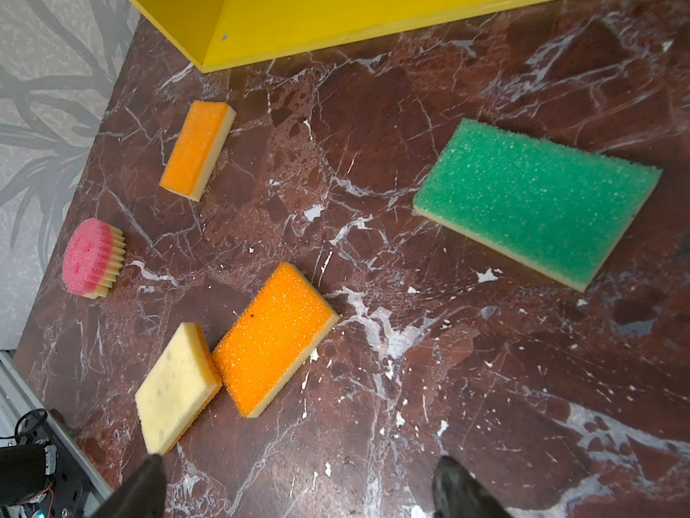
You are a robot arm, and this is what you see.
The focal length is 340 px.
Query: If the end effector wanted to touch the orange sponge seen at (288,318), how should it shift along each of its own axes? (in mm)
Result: Left 8 mm / down 71 mm / forward 181 mm.
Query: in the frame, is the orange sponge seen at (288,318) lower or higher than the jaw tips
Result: Higher.
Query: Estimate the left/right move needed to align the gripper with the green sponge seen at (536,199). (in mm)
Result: Right 147 mm.
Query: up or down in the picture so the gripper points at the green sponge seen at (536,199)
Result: Up.
